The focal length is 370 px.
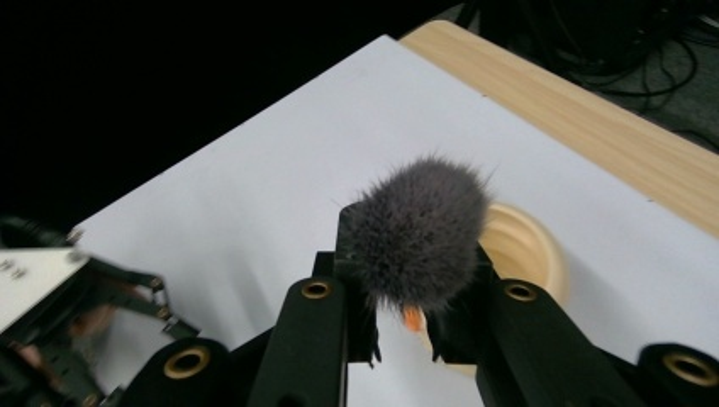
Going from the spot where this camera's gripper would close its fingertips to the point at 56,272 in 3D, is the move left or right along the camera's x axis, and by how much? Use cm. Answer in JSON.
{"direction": "left", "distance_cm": 19.8}

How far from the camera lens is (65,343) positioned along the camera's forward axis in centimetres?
23.7

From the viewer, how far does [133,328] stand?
0.372m

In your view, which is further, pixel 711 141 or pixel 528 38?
pixel 528 38

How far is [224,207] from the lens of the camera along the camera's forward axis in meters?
0.435

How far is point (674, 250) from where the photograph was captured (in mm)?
292

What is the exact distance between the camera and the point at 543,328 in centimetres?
6.1

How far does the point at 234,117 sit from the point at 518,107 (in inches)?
15.18

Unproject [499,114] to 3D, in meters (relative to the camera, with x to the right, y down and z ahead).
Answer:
(0.158, -0.100, 0.413)

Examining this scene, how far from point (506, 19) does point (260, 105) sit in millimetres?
1162

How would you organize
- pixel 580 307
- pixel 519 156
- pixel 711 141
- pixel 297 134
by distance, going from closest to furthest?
pixel 580 307
pixel 519 156
pixel 297 134
pixel 711 141

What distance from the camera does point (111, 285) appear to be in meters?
0.255

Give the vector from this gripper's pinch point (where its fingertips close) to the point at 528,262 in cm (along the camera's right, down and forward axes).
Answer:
(11.0, 3.5, 14.7)

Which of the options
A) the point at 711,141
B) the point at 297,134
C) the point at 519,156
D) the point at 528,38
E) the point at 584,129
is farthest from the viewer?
the point at 528,38

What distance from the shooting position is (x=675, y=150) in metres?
0.364

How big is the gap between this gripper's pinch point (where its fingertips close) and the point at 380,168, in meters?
0.301

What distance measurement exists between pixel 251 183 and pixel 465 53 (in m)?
0.346

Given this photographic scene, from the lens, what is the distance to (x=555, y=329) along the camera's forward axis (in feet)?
0.200

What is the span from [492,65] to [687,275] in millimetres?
330

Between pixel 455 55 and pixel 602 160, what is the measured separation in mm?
249

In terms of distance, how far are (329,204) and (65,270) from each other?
0.764 feet

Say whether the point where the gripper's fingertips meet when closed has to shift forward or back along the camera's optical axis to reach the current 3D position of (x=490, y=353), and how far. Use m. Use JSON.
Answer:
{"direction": "back", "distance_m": 0.042}

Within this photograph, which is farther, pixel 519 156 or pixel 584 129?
pixel 584 129

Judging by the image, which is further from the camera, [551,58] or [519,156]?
[551,58]

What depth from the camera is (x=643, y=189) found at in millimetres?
351

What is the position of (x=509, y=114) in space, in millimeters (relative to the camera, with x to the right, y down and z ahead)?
(168, -99, 410)

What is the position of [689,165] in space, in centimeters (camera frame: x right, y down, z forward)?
(31.8, -3.7, 35.2)
